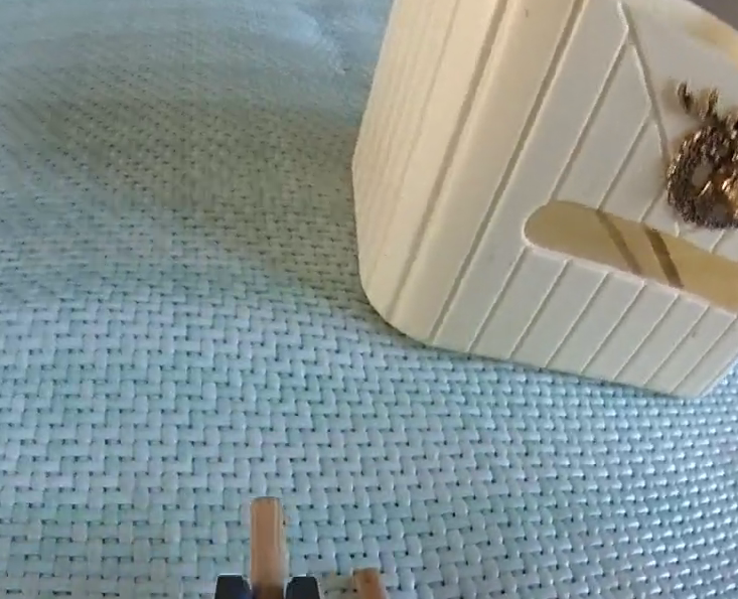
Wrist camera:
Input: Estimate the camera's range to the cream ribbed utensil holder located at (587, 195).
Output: Looking through the camera, the cream ribbed utensil holder located at (587, 195) is about 158 millimeters away.
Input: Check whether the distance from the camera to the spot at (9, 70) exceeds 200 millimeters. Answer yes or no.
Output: yes
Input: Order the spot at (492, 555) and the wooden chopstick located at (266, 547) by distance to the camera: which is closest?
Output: Weighing the spot at (492, 555) against the wooden chopstick located at (266, 547) for camera distance, the nearer is the wooden chopstick located at (266, 547).
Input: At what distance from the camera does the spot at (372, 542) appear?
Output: The spot at (372, 542) appears at a camera distance of 148 millimeters.
